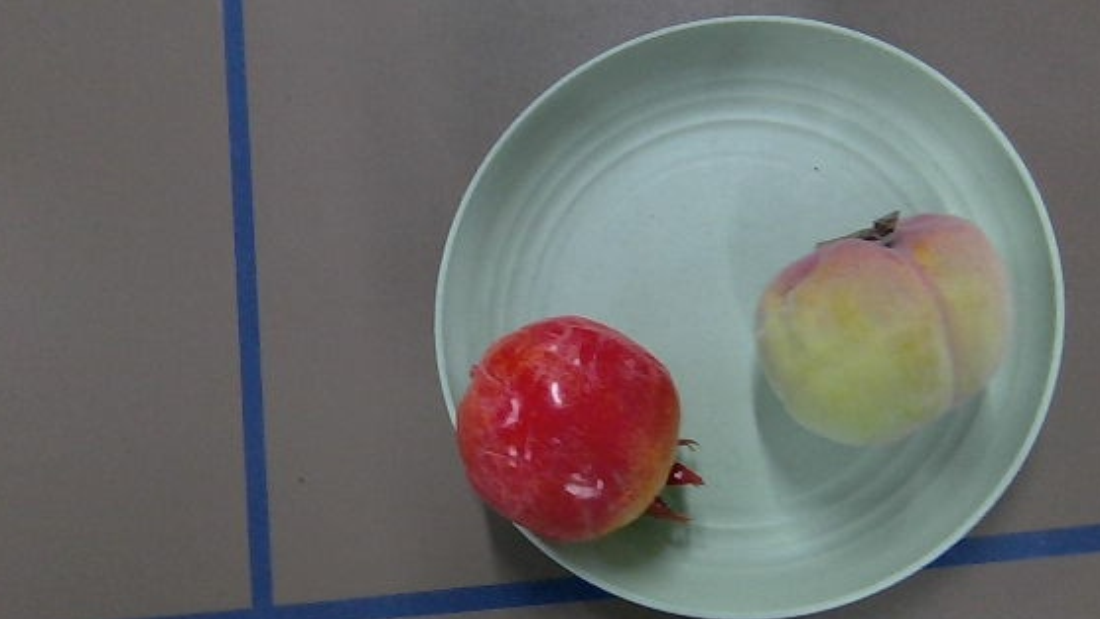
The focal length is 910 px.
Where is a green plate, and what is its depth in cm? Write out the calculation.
Pixel: (643, 202)
Edges: (595, 60), (912, 573)
Apparent size = √((912 - 595)² + (573 - 60)²) = 603 px
True size ≈ 22.6 cm
Distance from the camera = focal length · true size / apparent size = 910 · 22.6 / 603 = 34.1 cm
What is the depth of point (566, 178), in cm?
37.5
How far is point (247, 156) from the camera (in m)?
0.42
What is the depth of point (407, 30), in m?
0.41
